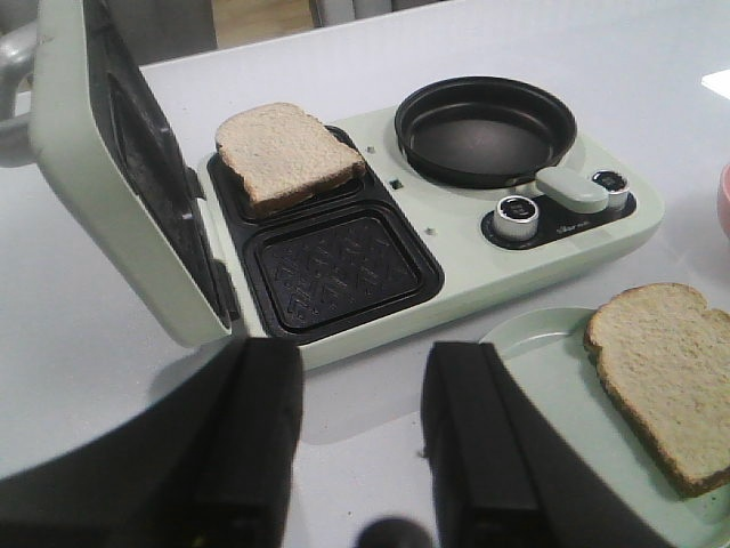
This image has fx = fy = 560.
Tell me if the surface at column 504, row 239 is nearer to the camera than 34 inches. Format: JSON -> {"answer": true}
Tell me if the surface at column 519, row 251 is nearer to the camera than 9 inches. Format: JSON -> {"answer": false}
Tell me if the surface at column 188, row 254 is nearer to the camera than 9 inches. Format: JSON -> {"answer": false}
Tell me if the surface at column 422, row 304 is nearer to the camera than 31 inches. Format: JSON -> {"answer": true}
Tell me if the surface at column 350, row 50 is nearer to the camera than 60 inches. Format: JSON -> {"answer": true}
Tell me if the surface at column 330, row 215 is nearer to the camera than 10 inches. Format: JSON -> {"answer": false}
